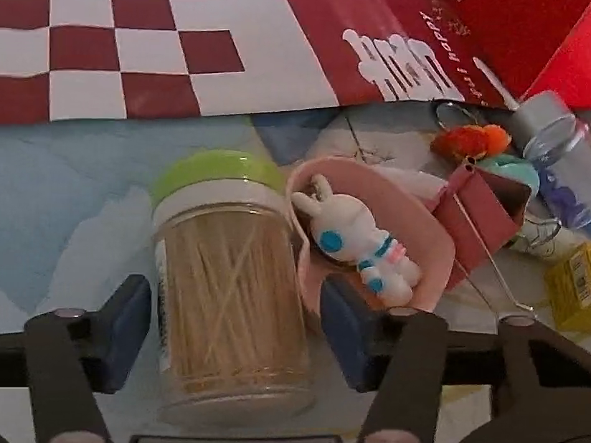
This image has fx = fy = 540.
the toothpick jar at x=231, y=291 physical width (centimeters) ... 3.7
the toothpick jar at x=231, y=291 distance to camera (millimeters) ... 132
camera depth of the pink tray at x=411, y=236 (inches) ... 8.0
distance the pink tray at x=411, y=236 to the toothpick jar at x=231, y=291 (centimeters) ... 10.0
